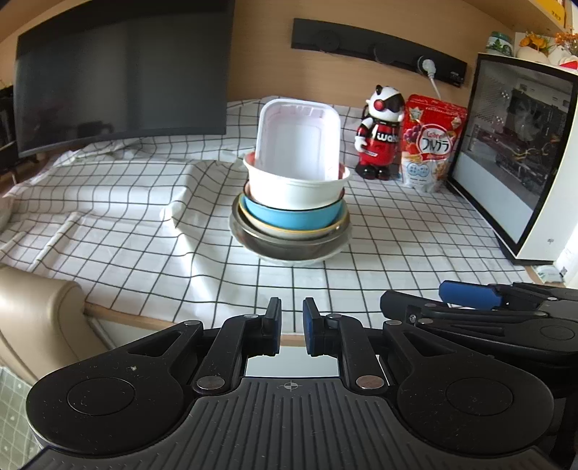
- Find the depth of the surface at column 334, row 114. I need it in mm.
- ~368 millimeters
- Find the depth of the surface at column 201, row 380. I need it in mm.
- ~60 millimeters
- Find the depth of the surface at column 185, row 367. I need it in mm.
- ~71 millimeters
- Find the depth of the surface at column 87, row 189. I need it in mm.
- ~452 millimeters
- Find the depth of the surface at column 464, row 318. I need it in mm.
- ~107 millimeters
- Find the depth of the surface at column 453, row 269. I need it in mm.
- ~413 millimeters
